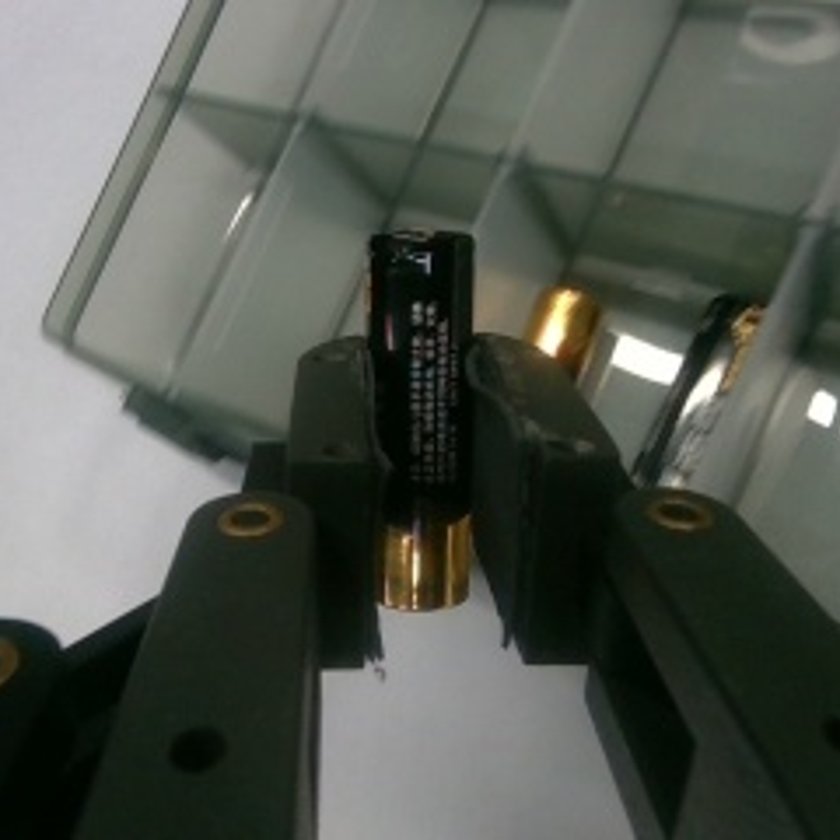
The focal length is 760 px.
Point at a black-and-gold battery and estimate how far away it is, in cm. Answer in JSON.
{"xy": [418, 257], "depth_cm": 9.1}
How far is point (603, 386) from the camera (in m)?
0.155
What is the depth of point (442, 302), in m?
0.092
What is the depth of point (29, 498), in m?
0.233
